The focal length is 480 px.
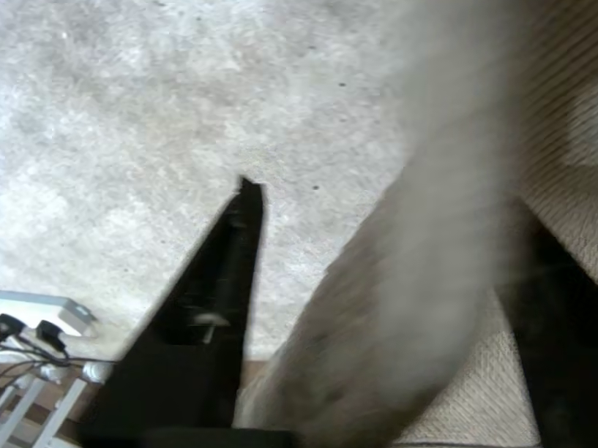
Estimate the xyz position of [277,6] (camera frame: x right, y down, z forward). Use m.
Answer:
(-0.010, -0.104, 0.228)

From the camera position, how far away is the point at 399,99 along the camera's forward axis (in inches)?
9.57

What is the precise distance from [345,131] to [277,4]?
0.077 m

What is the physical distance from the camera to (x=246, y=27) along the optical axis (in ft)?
0.798

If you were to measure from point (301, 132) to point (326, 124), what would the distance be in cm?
1.8

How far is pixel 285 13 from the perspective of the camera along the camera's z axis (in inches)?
9.03

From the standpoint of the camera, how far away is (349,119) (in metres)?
0.265

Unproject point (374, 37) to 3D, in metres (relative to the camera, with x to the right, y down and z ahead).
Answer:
(0.035, -0.088, 0.223)

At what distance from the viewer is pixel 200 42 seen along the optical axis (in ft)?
0.855

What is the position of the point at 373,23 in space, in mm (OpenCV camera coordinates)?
(34, -92, 217)

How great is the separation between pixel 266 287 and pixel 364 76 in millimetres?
260

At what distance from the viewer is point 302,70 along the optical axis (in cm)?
25.1

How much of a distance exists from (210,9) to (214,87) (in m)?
0.048

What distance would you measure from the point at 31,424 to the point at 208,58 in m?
1.017

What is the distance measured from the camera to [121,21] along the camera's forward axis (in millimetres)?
268

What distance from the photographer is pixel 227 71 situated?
269 mm

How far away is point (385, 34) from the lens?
220 mm

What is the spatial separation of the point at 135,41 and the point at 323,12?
0.117 metres
